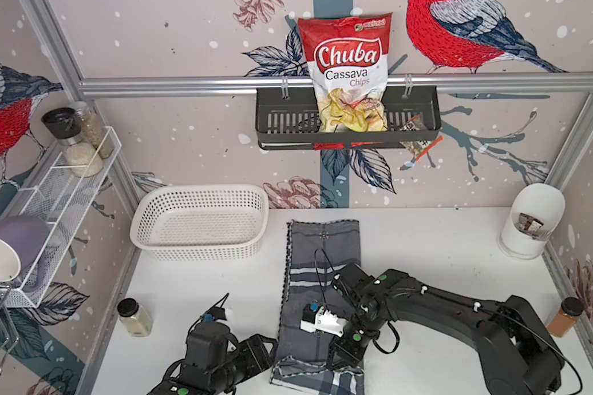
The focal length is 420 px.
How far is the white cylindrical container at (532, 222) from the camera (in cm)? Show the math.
Edge pixels: (510, 212), (554, 231)
Real size ~ 11.7 cm
Size in the image = sqrt((554 - 510)**2 + (231 - 212)**2) = 48 px
Distance from the camera = focal length * real size / size in the image = 420 * 11.7 / 48 = 102.4 cm
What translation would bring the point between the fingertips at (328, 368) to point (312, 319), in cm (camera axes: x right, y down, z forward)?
-3.3, -11.1, -5.2
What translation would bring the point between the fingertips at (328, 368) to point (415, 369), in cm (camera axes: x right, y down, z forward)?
19.5, 1.9, 5.8
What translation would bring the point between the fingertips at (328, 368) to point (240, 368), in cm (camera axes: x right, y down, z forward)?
-15.9, -3.9, -14.1
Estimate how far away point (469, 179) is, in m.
1.22
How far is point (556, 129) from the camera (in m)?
1.10
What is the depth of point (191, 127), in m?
1.07
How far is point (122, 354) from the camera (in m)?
0.96
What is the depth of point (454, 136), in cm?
111.3
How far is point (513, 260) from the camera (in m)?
1.12
